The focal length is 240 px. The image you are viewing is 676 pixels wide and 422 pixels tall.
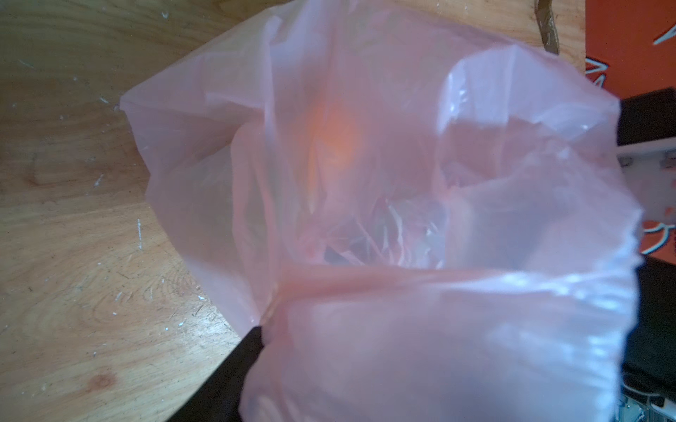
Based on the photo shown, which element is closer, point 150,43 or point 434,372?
point 434,372

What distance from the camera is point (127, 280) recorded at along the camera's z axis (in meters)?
0.178

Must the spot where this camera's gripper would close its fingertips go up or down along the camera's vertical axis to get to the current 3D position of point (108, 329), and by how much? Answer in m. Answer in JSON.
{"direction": "down", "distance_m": 0.037}

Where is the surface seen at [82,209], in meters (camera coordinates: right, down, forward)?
(-0.183, 0.005, 0.166)

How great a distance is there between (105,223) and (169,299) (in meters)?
0.070

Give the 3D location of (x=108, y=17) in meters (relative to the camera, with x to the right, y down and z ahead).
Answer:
(-0.165, -0.121, 0.166)

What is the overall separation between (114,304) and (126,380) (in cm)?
5.7

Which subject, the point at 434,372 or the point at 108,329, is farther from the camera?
the point at 108,329

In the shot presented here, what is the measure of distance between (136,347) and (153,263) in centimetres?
6.1

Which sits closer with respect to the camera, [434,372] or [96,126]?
[434,372]

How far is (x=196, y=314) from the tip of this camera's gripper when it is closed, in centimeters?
16.6

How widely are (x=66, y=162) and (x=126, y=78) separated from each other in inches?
2.65

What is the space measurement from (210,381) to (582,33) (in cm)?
70.8

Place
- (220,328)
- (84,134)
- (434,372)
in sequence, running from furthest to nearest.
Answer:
(220,328) → (84,134) → (434,372)

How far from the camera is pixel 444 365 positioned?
0.076 meters

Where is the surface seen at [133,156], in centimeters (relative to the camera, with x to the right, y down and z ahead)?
(-15.6, -3.2, 17.6)

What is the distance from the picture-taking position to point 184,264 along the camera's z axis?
193 millimetres

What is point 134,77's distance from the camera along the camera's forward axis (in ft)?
0.570

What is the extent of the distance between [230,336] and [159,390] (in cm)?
6.0

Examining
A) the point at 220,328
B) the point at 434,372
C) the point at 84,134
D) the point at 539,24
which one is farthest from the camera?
the point at 539,24

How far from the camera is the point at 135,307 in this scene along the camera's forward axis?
7.14 inches

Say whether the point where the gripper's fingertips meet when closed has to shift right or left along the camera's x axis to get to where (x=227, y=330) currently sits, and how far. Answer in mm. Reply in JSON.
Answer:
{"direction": "left", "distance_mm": 102}

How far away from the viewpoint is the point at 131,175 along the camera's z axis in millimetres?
176

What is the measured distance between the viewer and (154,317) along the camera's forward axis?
7.36 inches

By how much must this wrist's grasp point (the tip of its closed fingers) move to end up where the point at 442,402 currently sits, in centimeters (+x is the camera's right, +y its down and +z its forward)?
(3.4, 1.2, -1.4)

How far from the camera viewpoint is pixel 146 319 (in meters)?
0.185

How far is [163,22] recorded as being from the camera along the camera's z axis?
0.179m
